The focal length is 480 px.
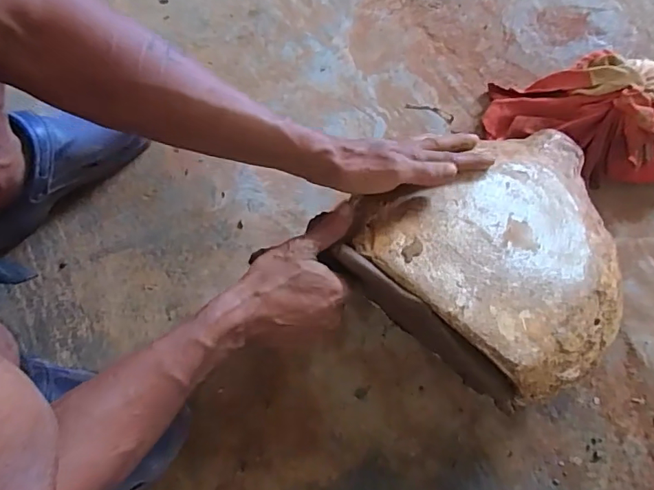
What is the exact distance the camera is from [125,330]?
54.1cm

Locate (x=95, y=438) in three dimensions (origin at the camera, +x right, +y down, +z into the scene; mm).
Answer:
(-165, 137, 350)

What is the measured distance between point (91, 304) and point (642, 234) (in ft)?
2.130

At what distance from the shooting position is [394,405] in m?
0.513

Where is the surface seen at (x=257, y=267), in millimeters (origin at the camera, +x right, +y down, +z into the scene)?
(-61, 19, 424)

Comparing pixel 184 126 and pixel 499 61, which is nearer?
pixel 184 126

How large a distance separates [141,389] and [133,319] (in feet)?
0.622

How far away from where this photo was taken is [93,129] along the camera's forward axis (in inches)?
21.92

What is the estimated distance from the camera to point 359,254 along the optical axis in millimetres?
440

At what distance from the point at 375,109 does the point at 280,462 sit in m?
0.435

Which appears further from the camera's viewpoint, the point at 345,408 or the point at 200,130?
the point at 345,408

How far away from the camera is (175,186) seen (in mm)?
593

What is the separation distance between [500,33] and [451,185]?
32.6 cm

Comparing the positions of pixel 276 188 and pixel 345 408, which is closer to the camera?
pixel 345 408

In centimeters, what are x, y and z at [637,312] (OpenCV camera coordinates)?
(35.0, 7.5, 53.5)

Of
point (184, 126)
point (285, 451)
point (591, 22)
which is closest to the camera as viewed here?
point (184, 126)

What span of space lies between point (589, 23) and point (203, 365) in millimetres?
669

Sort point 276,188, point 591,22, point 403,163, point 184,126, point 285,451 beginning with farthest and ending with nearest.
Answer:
point 591,22, point 276,188, point 285,451, point 403,163, point 184,126

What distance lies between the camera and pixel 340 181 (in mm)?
432

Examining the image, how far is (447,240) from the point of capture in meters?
0.439

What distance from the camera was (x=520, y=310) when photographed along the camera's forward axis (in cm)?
41.2

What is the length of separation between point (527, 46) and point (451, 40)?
0.342 ft

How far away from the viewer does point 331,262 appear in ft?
1.474
